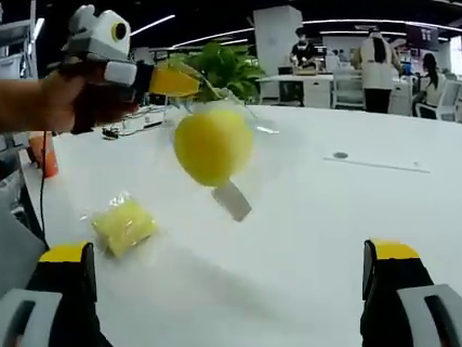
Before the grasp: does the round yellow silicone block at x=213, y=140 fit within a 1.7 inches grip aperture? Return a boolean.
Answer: false
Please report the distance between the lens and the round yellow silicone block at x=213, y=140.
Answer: 7.9 inches
